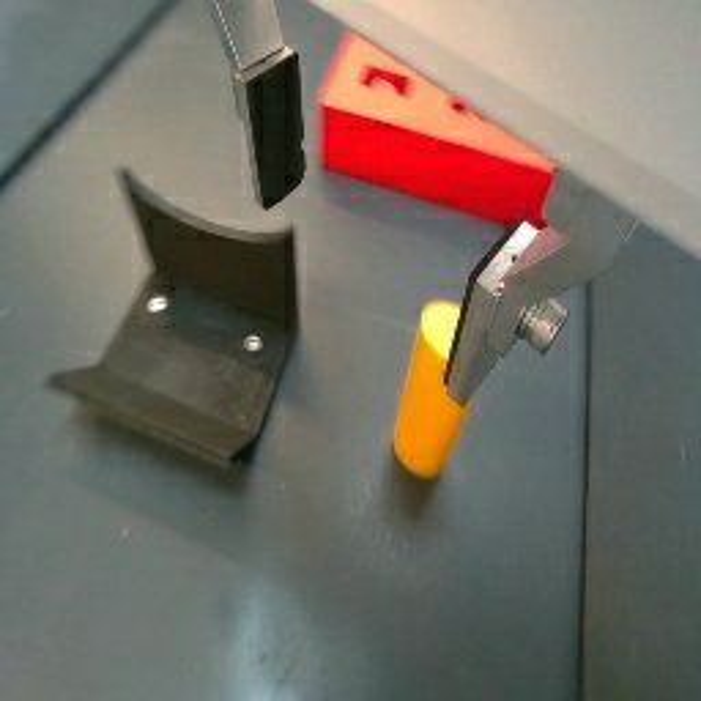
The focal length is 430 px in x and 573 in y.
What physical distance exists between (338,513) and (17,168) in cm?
36.7

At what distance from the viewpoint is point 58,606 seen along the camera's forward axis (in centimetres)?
23.4

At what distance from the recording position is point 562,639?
0.24 meters

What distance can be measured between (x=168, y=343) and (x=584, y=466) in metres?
0.29

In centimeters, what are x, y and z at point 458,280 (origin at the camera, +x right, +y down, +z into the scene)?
(9.3, -4.2, 34.4)

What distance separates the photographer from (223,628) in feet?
0.76

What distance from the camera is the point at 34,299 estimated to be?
0.32 meters

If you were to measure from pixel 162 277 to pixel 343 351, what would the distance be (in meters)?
0.14

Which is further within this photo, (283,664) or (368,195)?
(368,195)

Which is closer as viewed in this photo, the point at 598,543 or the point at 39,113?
the point at 598,543

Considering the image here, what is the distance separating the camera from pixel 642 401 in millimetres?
268

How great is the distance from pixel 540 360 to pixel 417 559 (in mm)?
149

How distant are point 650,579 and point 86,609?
303 millimetres

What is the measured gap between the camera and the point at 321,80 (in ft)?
1.49

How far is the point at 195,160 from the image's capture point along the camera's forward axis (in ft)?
1.29

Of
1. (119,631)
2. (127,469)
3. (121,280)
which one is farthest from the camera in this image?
(121,280)

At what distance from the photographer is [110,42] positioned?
0.45 m

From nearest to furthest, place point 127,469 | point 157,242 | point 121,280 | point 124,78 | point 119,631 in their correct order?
1. point 119,631
2. point 127,469
3. point 157,242
4. point 121,280
5. point 124,78

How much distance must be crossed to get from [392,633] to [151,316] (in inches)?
8.91

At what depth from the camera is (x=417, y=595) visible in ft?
0.80

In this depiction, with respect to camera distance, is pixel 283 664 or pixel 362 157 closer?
pixel 283 664

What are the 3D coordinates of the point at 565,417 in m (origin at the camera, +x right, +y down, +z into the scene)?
(0.155, 0.035, 0.296)

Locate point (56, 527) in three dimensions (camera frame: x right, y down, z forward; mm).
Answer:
(-170, 79, 251)
